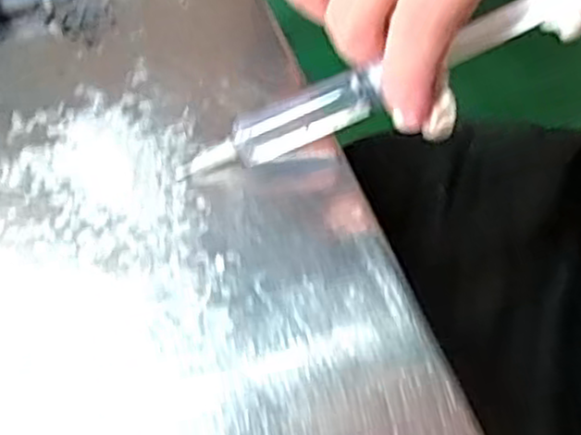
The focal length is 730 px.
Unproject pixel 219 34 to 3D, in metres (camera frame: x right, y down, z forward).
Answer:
(-0.033, -0.083, 0.326)

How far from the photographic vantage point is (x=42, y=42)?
313 mm

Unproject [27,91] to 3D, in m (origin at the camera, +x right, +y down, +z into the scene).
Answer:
(-0.112, -0.054, 0.299)

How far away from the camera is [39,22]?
315 mm

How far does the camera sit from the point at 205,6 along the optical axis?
0.330 m

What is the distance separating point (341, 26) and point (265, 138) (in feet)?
0.165

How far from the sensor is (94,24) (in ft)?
1.039

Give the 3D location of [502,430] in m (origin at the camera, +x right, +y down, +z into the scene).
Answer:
(0.103, 0.105, 0.382)

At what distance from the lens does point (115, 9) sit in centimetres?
32.1

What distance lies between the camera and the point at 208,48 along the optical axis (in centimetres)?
32.1

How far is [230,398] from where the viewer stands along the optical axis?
0.854ft

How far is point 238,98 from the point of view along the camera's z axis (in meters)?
0.307

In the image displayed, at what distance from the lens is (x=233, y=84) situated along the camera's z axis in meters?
0.313

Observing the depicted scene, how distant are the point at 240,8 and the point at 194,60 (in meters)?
0.036
